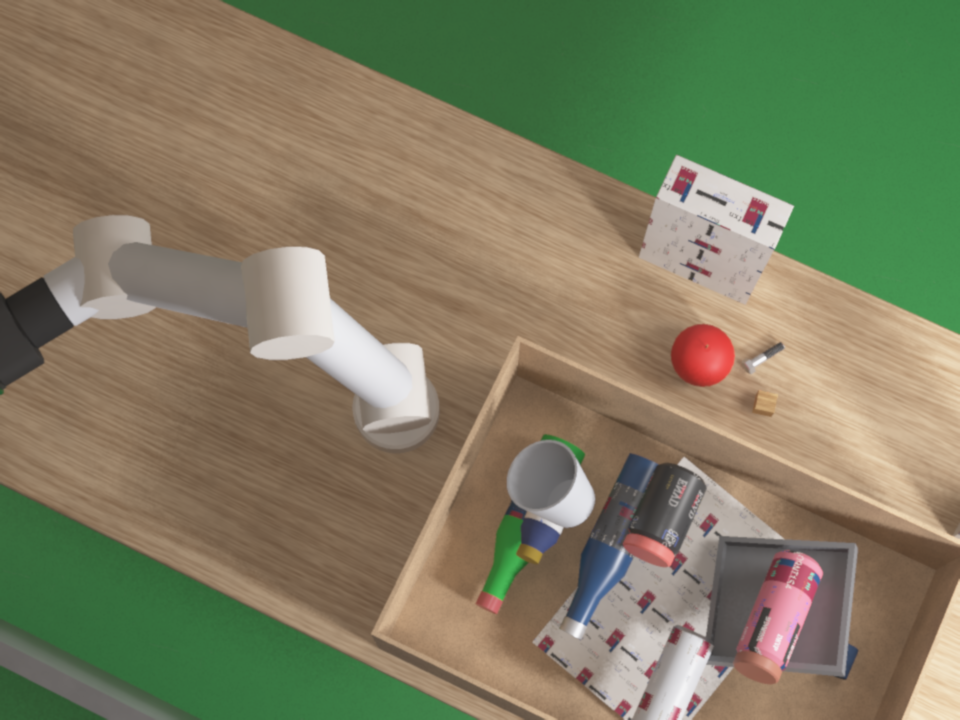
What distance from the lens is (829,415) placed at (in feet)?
7.534

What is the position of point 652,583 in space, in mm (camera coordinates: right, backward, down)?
(214, -2185, 277)

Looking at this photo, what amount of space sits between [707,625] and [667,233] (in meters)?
0.490

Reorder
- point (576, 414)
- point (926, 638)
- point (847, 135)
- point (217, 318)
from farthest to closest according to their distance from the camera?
point (847, 135), point (576, 414), point (926, 638), point (217, 318)

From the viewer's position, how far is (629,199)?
2372 mm

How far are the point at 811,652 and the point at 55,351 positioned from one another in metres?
1.040

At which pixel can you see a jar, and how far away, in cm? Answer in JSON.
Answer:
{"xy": [664, 514], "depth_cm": 207.4}

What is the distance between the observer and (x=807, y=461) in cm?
228.1

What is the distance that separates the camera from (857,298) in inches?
92.03

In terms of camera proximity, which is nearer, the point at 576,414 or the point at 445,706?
the point at 576,414

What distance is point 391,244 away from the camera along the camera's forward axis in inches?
92.70

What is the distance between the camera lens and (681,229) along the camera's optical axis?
218.6 cm

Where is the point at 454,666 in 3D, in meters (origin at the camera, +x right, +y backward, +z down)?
(-0.032, -2.209, 0.384)

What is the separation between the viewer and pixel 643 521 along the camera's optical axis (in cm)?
207.8

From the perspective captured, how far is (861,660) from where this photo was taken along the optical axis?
87.10 inches

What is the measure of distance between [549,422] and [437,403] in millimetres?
149

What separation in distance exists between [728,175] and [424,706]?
1.151m

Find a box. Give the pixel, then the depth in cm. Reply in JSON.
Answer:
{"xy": [713, 229], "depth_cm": 213.8}

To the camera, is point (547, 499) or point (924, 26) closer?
point (547, 499)
